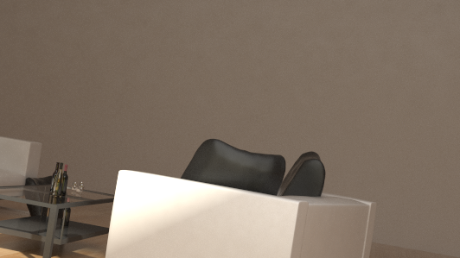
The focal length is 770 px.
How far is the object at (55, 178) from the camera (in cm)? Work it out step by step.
Edge pixels: (57, 162), (53, 194)
Physical size: about 25.3 cm
Apparent size = sqrt((57 - 53)^2 + (194 - 162)^2) = 32 px
Depth = focal length * physical size / apparent size = 770 * 25.3 / 32 = 608.8 cm
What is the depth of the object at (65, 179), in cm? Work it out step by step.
Edge pixels: (66, 163), (63, 196)
Physical size: about 24.6 cm
Apparent size = sqrt((66 - 63)^2 + (196 - 163)^2) = 33 px
Depth = focal length * physical size / apparent size = 770 * 24.6 / 33 = 574.0 cm
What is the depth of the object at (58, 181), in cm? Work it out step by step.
Edge pixels: (59, 162), (54, 197)
Physical size: about 26.5 cm
Apparent size = sqrt((59 - 54)^2 + (197 - 162)^2) = 35 px
Depth = focal length * physical size / apparent size = 770 * 26.5 / 35 = 583.0 cm
